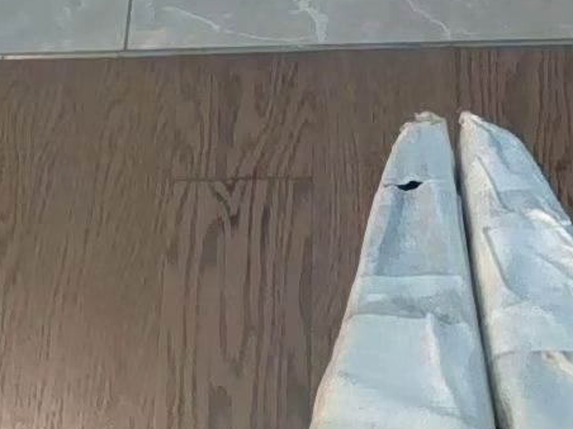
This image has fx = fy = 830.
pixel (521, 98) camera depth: 74.9 centimetres
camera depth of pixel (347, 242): 72.3 centimetres
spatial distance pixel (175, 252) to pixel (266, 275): 8.5 centimetres
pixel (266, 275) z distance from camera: 73.2 centimetres
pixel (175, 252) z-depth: 74.8 centimetres
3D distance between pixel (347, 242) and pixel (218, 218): 12.0 centimetres
